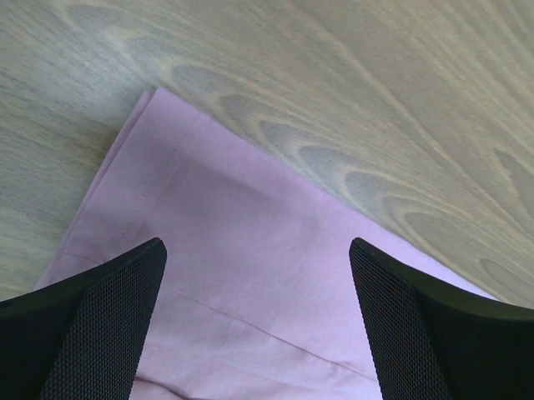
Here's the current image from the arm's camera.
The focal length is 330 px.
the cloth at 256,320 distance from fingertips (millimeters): 71
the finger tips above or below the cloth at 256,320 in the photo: above
